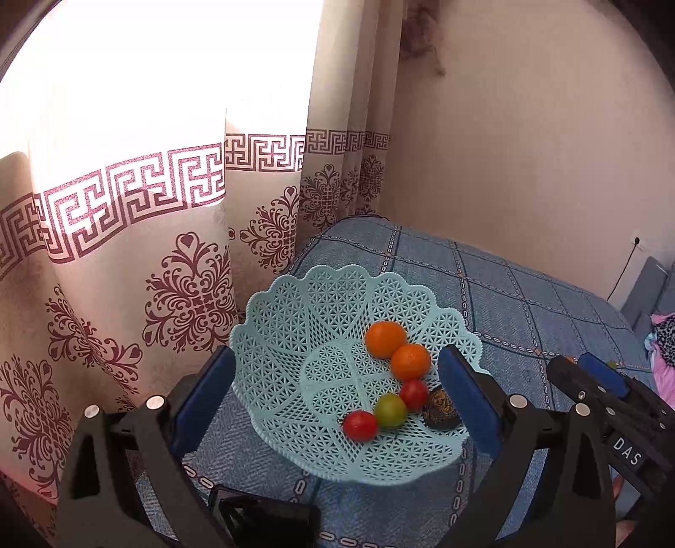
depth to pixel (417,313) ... 11in
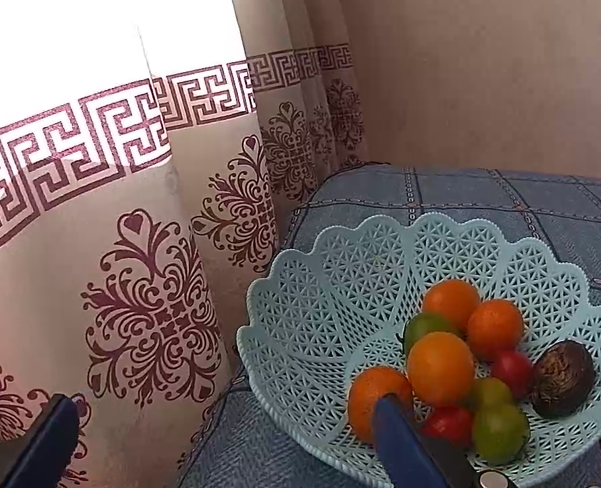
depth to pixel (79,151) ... 7in
